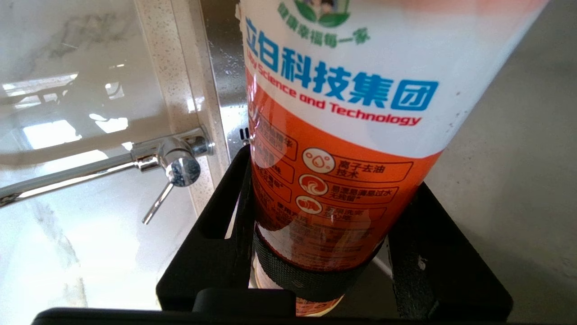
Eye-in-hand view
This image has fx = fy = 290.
Check if the point at x=496, y=135 is closer to camera than the point at x=466, y=216.
Answer: Yes.
Work out how far the point at x=332, y=205 is from the camera's viewpoint.
Answer: 6.4 centimetres.
Between the point at x=531, y=248 and the point at x=204, y=66, which is further from where the shot was taken?
Answer: The point at x=204, y=66.
Please tell me the depth of the point at x=520, y=150 as seen from the camera.
Answer: 27.7 centimetres.
